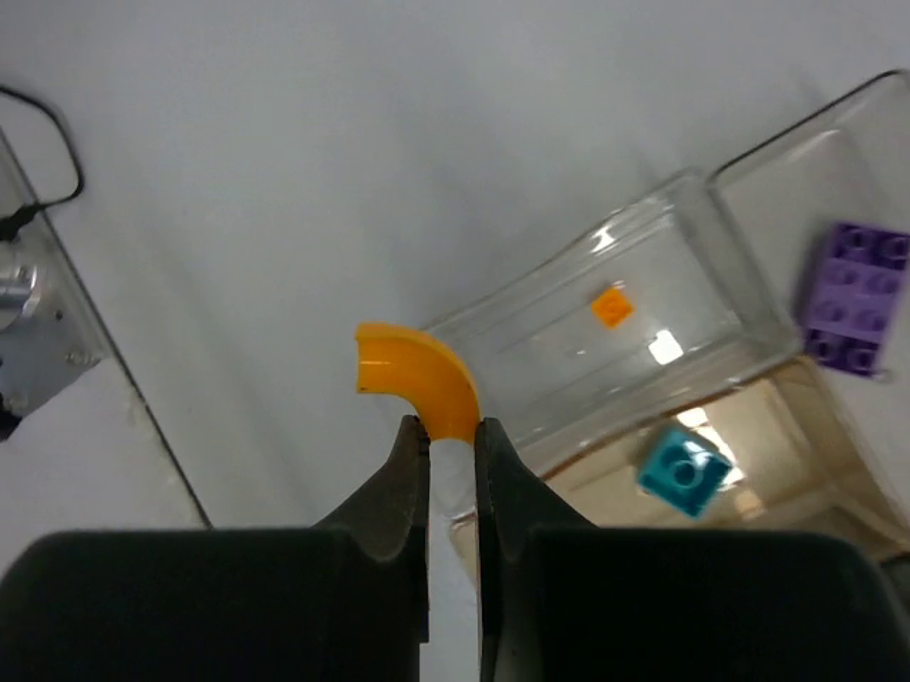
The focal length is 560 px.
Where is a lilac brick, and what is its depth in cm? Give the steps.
Location: (848, 313)
Edge pixels: (831, 367), (876, 229)
Apparent span = sqrt((876 - 831)**2 + (367 - 229)**2) = 145 px
Actual span ~ 6.1 cm
Distance = focal length * actual span / apparent span = 560 * 6.1 / 145 = 23.6 cm
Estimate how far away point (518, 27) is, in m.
0.283
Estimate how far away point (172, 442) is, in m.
0.349
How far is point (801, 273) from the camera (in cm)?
25.8
